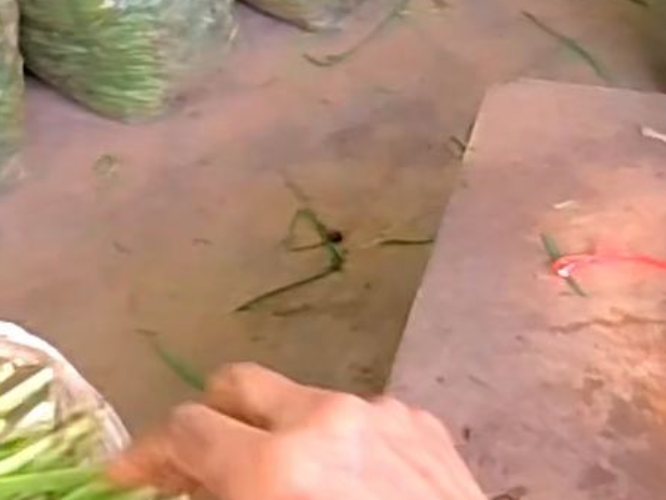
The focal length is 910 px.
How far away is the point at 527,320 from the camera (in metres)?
0.575

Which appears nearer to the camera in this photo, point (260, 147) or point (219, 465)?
point (219, 465)

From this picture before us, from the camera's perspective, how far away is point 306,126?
4.166 feet

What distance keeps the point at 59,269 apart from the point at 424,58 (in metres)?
0.612

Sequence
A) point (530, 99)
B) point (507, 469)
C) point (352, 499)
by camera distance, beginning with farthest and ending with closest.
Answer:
point (530, 99)
point (507, 469)
point (352, 499)

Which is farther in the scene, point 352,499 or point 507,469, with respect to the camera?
point 507,469

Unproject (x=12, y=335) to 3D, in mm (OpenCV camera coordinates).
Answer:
(-162, 41, 506)

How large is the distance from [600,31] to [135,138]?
757 mm

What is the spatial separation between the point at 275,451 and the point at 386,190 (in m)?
0.910

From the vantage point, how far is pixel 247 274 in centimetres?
111.7

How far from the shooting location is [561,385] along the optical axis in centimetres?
53.7

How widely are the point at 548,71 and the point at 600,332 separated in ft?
2.823

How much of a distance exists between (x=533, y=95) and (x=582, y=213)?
13.6cm

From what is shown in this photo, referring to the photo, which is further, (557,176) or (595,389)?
(557,176)

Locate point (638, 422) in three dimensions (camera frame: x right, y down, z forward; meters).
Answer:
(0.174, 0.098, 0.514)

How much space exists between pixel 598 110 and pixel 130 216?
0.671 meters

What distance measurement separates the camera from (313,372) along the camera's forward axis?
3.242ft

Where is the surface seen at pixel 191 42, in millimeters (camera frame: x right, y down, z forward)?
(-192, -285, 1262)

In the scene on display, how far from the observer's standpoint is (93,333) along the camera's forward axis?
3.552ft

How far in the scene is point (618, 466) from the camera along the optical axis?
0.497 m

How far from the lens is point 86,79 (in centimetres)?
127.2

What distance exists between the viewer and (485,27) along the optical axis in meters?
1.404

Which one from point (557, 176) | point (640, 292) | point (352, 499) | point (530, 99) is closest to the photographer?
point (352, 499)
